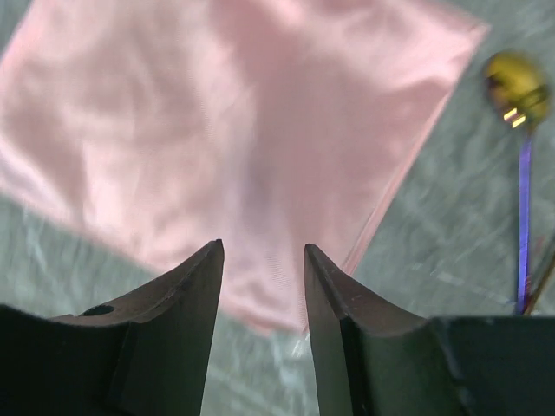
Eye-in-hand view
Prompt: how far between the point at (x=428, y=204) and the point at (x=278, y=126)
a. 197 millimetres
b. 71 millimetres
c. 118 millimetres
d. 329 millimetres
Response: c

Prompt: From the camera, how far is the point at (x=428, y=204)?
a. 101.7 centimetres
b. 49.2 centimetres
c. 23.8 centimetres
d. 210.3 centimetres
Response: c

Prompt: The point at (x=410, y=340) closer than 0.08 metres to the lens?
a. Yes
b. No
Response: a

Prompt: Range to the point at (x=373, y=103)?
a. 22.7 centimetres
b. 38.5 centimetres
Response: a

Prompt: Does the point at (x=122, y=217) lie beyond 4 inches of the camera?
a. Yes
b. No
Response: a

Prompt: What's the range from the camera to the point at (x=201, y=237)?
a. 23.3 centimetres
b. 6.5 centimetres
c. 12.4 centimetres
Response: a

